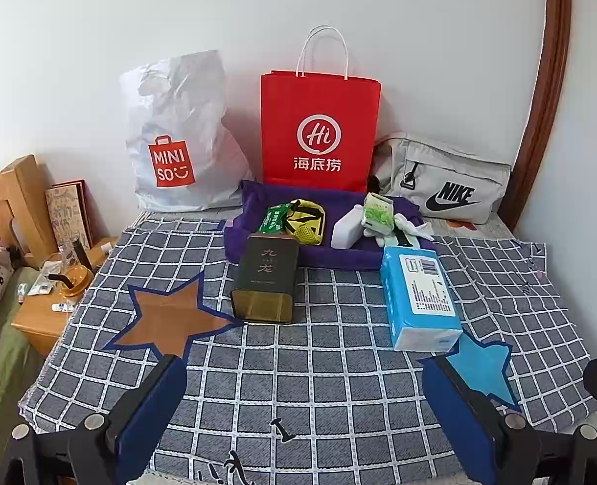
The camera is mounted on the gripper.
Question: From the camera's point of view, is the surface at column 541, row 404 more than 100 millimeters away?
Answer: yes

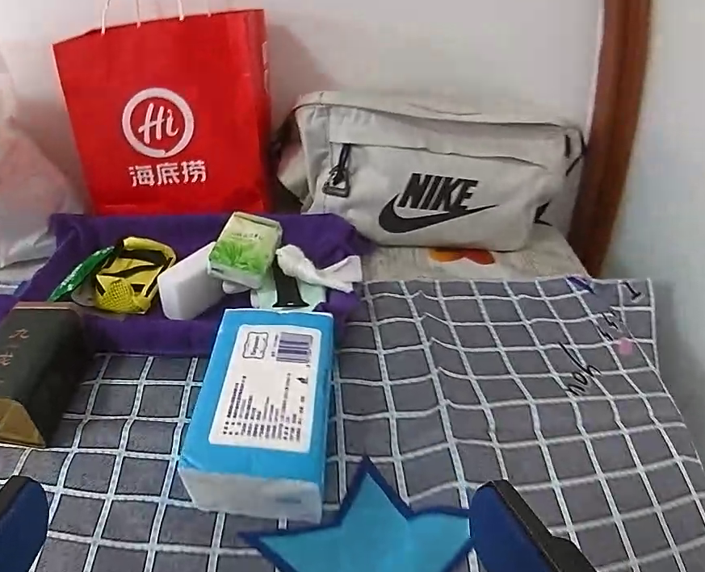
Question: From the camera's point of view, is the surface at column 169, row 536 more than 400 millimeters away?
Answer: no

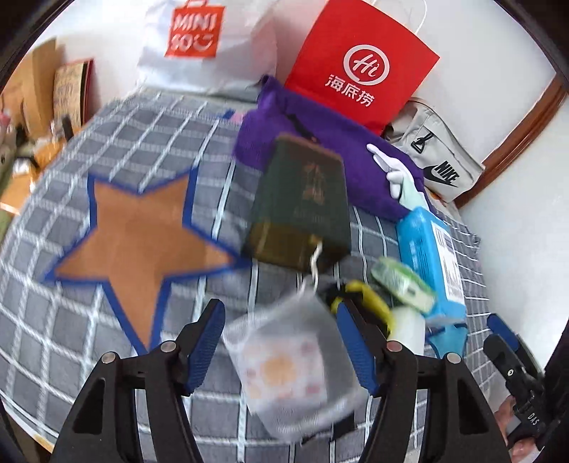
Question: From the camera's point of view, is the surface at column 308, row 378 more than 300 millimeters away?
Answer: no

